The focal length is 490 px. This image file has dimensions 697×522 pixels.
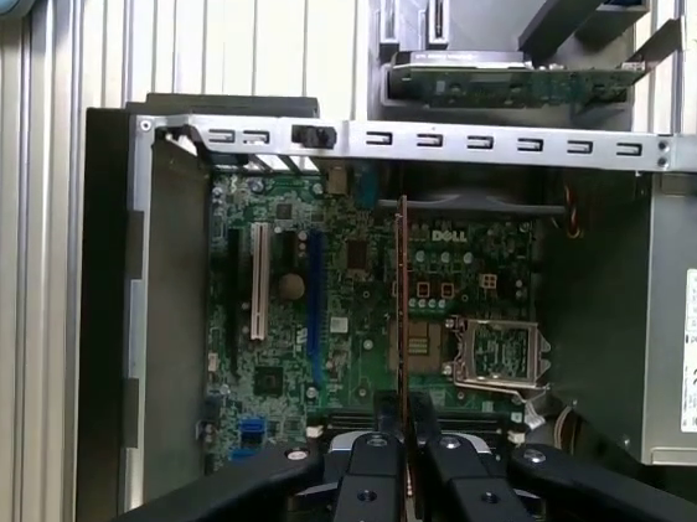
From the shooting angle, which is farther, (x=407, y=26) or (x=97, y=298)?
(x=407, y=26)

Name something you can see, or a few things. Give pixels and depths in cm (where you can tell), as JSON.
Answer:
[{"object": "green motherboard", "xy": [344, 326], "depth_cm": 37.4}, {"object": "ram", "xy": [403, 313]}]

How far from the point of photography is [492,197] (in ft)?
0.75

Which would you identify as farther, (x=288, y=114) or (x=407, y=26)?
(x=407, y=26)

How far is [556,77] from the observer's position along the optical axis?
0.30 metres

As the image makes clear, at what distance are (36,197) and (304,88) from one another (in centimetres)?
22.7

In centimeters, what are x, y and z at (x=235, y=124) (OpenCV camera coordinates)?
(-4.9, -5.9, 21.4)

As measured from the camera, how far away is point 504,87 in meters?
0.32

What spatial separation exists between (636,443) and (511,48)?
288mm

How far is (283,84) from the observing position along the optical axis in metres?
0.38

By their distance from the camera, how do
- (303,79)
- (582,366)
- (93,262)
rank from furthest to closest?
(303,79)
(582,366)
(93,262)

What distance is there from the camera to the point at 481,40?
0.37 meters

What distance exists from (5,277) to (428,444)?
0.40 metres

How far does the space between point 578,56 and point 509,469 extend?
1.195ft

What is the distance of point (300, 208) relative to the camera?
374mm

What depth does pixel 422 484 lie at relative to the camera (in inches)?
4.60

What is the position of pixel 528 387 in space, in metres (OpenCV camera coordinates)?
(0.128, 0.089, 0.342)

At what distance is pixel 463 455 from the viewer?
4.29 inches
